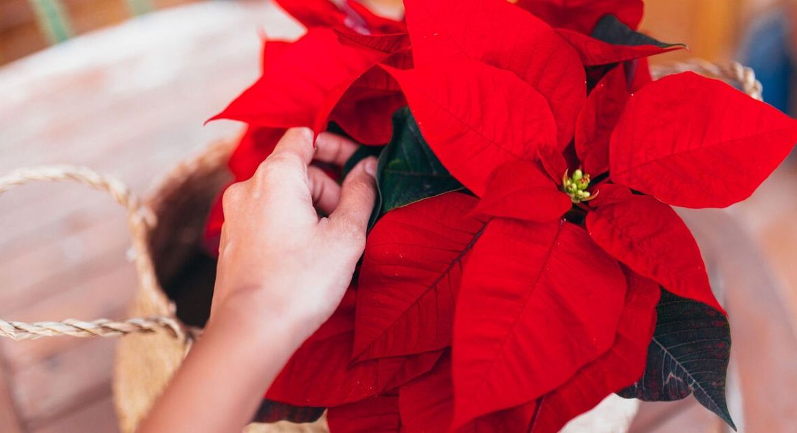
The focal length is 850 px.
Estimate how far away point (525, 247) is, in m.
0.489
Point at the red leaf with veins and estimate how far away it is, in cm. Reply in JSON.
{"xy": [531, 314], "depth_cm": 47.6}
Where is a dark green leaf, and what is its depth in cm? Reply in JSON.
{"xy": [409, 169], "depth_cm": 56.0}
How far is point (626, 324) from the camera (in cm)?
49.2
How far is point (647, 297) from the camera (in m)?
0.495
